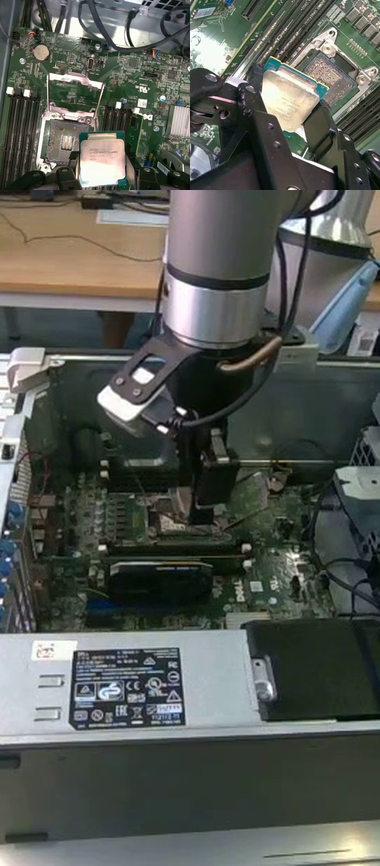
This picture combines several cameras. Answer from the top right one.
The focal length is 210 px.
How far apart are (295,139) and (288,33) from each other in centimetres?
11.8

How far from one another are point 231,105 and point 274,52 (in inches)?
4.25

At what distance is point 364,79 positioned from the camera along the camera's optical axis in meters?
0.206

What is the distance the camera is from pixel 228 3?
180mm

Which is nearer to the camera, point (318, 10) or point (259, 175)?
point (259, 175)

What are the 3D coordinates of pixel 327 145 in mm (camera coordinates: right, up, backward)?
(24, -28, -119)

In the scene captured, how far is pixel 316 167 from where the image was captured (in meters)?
0.088

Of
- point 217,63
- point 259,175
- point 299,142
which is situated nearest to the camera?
point 259,175

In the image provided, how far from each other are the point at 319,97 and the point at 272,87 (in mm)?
33

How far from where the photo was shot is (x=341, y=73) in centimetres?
20.7

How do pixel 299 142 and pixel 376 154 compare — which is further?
pixel 299 142

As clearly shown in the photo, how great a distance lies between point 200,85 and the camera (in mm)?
92

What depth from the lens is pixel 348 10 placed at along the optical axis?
0.614 feet

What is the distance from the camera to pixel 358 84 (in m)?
0.213

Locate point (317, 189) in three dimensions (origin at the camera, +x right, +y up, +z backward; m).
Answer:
(0.012, -0.035, -0.077)

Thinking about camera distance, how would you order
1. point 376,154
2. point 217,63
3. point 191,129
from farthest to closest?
point 217,63 → point 376,154 → point 191,129

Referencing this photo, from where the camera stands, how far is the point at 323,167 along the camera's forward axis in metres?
0.091

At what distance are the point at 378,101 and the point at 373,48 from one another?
0.177ft

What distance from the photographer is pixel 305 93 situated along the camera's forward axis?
142mm

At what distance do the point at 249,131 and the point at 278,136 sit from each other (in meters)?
0.012

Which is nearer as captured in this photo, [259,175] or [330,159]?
[259,175]

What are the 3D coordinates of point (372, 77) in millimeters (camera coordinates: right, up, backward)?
(84, 17, -212)

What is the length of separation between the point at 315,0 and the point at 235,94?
0.118 metres
